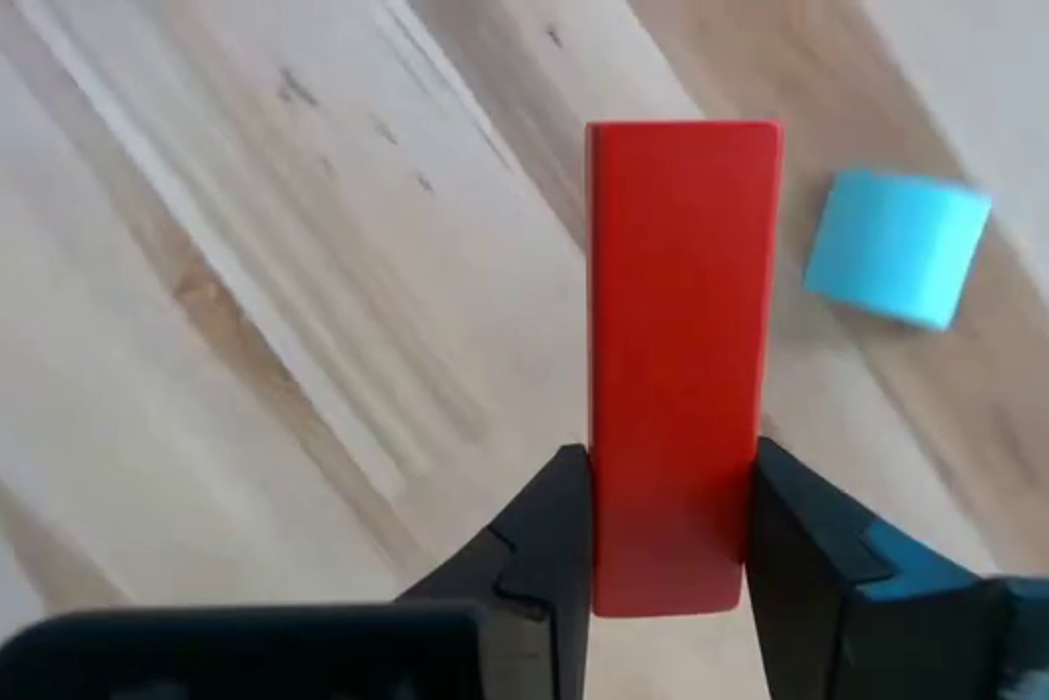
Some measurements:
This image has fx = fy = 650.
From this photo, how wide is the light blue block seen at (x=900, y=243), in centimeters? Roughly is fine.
The true width of the light blue block seen at (x=900, y=243) is 4 centimeters.
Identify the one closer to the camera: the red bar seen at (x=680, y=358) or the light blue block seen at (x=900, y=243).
Of the red bar seen at (x=680, y=358) and the light blue block seen at (x=900, y=243), nearest the camera position is the red bar.
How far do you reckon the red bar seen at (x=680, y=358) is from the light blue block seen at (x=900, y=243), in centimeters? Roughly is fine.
The estimated distance from the light blue block seen at (x=900, y=243) to the red bar seen at (x=680, y=358) is 9 centimeters.
